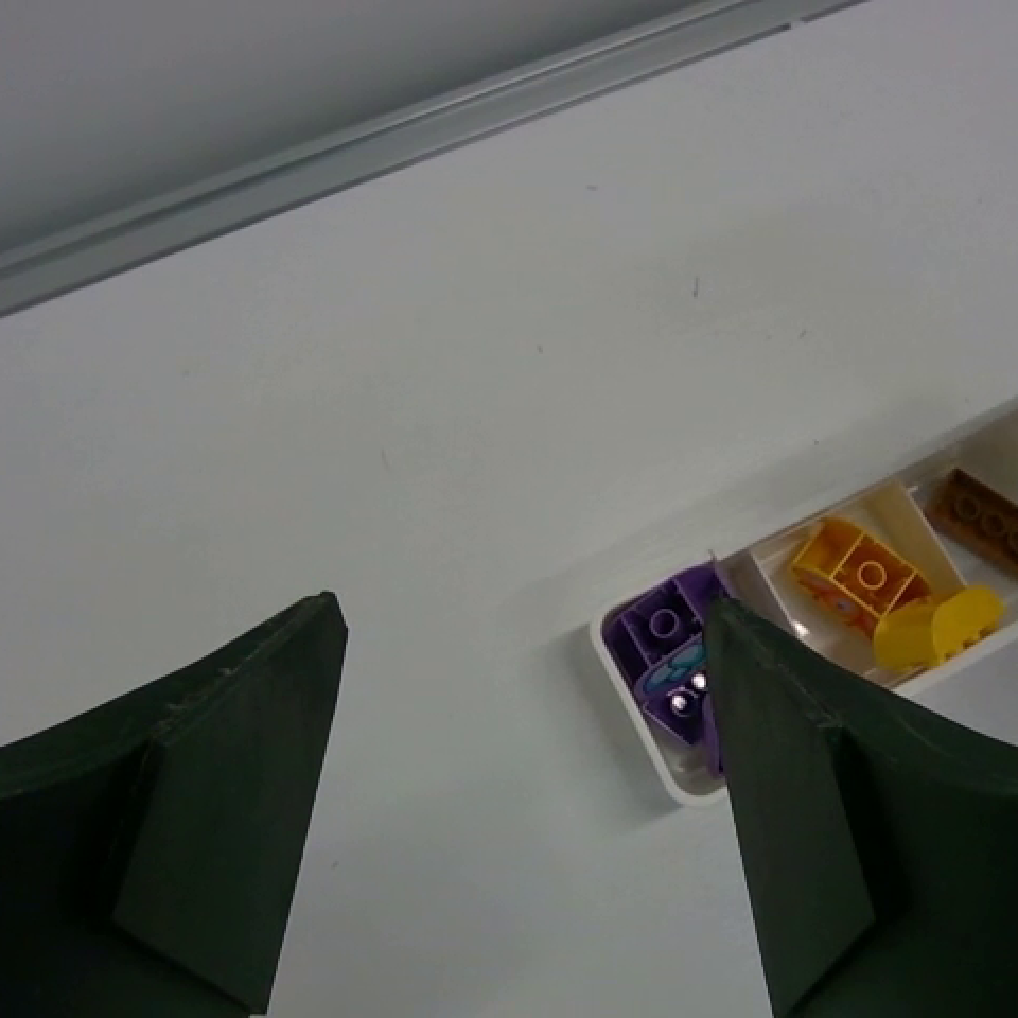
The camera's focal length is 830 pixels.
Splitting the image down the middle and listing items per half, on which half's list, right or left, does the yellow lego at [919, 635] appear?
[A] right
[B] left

[A] right

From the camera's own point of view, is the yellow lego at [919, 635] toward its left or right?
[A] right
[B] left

[A] right

